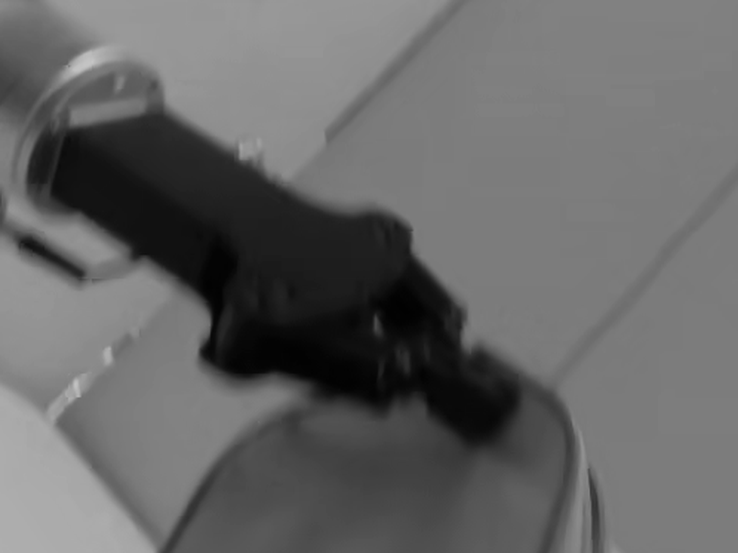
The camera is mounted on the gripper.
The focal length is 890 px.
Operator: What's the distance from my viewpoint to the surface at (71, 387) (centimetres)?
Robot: 85.0
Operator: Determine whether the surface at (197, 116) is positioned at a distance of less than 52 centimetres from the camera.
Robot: no
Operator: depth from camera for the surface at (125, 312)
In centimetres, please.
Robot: 86.2
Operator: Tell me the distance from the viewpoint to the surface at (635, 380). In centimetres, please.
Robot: 62.6
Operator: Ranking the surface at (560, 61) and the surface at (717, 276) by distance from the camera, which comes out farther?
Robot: surface at (560, 61)
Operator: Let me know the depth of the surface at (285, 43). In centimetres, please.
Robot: 83.5
